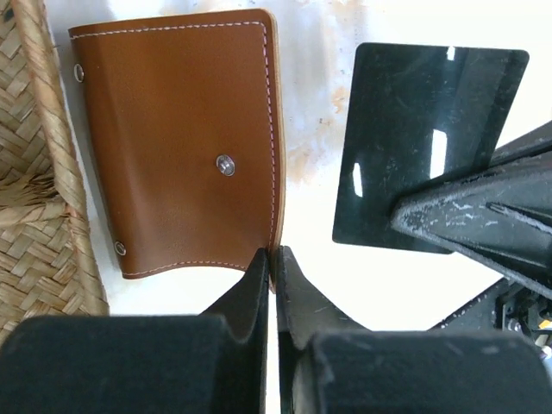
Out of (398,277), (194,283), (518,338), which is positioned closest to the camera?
(518,338)

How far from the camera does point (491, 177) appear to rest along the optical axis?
0.433ft

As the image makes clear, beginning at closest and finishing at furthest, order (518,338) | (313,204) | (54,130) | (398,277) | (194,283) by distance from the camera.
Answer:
(518,338) → (54,130) → (194,283) → (313,204) → (398,277)

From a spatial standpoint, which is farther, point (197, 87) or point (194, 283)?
point (194, 283)

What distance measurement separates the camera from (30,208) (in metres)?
0.097

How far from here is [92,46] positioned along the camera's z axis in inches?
5.00

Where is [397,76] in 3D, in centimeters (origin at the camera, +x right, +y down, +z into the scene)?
(4.0, -4.3, 12.3)

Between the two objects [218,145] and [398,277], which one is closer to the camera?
[218,145]

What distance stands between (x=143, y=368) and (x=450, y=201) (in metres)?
0.133

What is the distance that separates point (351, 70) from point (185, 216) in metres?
0.137

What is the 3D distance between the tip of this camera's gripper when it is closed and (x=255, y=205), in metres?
0.024

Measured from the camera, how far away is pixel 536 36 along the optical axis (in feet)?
1.037

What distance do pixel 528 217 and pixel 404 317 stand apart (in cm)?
19.0

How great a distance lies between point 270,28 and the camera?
11.3 cm

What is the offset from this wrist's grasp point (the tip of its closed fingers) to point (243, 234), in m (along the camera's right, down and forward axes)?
(-0.012, -0.009, -0.005)

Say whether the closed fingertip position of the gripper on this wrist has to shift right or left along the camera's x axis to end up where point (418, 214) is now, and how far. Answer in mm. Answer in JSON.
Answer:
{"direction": "right", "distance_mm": 56}

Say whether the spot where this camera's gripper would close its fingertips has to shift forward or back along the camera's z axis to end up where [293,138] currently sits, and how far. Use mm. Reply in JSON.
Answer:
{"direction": "forward", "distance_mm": 60}

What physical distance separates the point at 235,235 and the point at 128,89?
0.065 meters

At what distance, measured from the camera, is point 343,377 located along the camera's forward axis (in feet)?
0.102

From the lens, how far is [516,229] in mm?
140

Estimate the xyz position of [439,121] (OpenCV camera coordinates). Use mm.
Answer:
(57, -30, 129)

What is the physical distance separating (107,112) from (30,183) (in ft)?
0.123

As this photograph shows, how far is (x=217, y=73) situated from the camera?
12.2cm

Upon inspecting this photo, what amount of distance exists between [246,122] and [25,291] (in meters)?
0.118

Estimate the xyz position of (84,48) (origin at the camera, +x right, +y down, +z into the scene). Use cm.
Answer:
(-6.7, -5.5, 12.9)

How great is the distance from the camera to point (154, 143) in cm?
13.7

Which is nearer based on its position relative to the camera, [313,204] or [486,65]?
[486,65]
